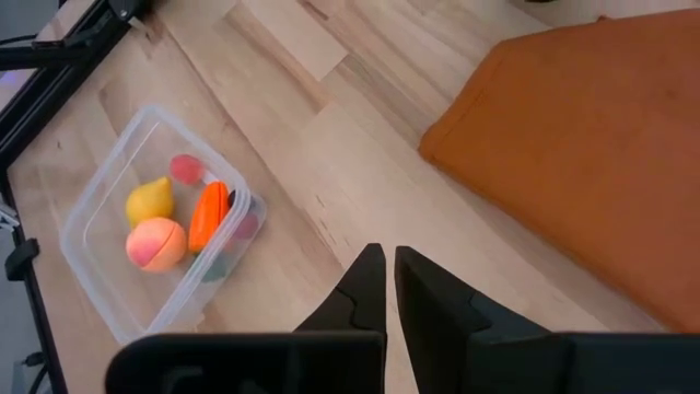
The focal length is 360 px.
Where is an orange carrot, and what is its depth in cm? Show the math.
Location: (209, 215)
Endpoints: (191, 251), (223, 182)
Size in the image = √((223 - 191)² + (251 - 182)²) = 76 px
True size ≈ 7.0 cm
Depth = focal length × true size / size in the image = 360 × 7.0 / 76 = 33.2 cm
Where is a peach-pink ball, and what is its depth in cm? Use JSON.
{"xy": [156, 243], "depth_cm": 32.7}
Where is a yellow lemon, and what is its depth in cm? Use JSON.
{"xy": [149, 203], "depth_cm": 35.0}
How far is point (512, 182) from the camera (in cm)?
26.2
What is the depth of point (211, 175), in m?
0.376
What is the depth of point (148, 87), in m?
0.454
